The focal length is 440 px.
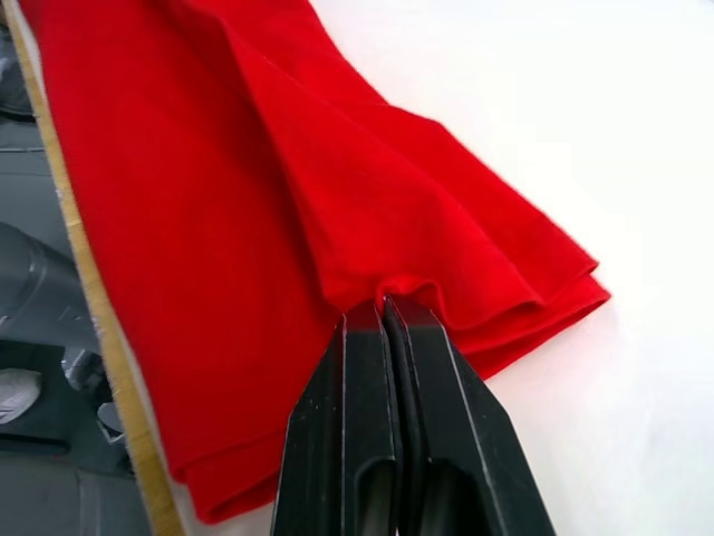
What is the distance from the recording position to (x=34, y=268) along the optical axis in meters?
0.40

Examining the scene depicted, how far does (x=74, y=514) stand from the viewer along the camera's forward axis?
0.919 feet

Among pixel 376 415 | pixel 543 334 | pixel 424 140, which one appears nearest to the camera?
pixel 376 415

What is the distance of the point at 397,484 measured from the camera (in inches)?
2.26

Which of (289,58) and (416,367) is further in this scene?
(289,58)

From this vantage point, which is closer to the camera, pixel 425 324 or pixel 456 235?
pixel 425 324

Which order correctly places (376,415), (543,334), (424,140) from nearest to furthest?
(376,415), (543,334), (424,140)

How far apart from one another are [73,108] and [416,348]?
191 millimetres

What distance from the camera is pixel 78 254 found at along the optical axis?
149 millimetres

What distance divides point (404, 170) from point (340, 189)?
1.9 centimetres

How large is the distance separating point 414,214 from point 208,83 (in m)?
0.13

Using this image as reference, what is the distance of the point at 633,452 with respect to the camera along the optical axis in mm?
99

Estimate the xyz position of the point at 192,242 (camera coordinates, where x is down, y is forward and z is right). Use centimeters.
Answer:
(-0.7, 13.9, -5.2)

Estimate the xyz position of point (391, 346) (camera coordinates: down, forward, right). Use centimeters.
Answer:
(1.4, 7.4, 0.6)

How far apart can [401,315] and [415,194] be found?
0.05 metres

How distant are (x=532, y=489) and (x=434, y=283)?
0.181ft

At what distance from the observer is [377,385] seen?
0.211ft

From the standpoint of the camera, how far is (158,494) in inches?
4.21

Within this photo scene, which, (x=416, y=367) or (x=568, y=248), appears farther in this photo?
(x=568, y=248)

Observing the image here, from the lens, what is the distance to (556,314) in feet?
0.35

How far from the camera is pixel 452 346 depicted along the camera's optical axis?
72 mm

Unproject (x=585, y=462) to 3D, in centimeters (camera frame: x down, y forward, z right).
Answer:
(4.5, 9.8, 5.2)

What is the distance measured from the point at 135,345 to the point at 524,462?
4.39 inches
